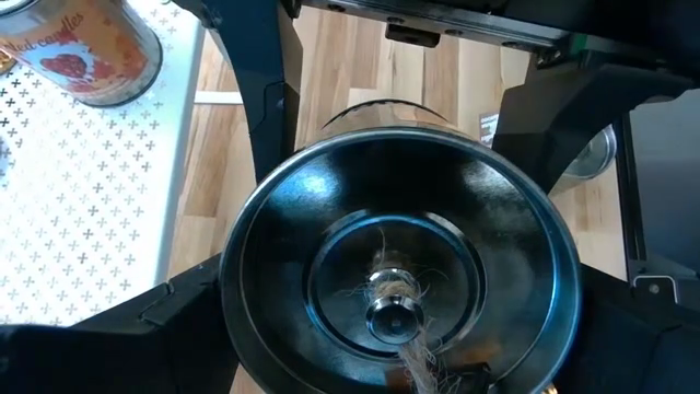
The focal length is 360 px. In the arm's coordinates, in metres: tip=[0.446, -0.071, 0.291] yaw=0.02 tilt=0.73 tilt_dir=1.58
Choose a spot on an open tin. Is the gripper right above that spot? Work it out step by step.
Open tin: at (399, 273)
Spot straight below the gripper: (385, 261)
Error right in the image ≈ -0.001 m
Error up in the image ≈ -0.010 m
Image right, in the arm's axes = (cos(yaw), sin(yaw)) = (cos(0.02), sin(0.02)) = (1.000, 0.020)
Image up, in the arm's axes = (-sin(yaw), cos(yaw)) = (-0.020, 1.000)
Move = error right × image right + error up × image up = -0.001 × (1.000, 0.020) + (-0.010) × (-0.020, 1.000) = (-0.001, -0.010) m
Goal = tip + move = (0.446, -0.071) + (-0.001, -0.010) = (0.445, -0.081) m
Distance to move = √((-0.001)² + (-0.010)²) = 0.010 m
Lined up (within 0.02 m)? 0.010 < 0.02, so yes
